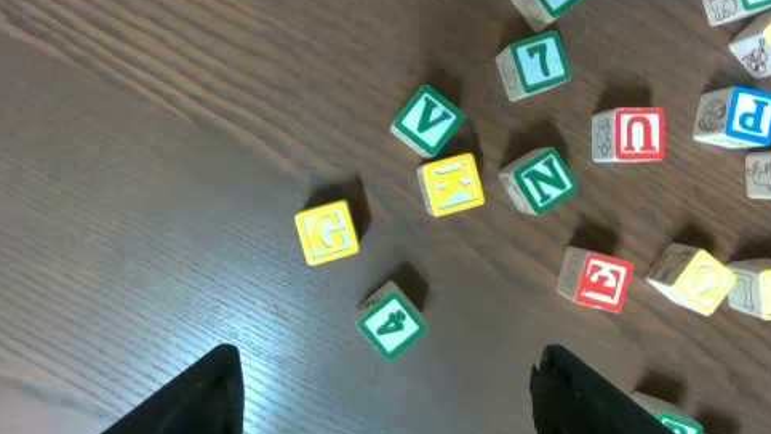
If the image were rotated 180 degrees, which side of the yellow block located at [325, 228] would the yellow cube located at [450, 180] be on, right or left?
left
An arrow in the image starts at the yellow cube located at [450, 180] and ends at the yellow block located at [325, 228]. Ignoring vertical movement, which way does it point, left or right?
left
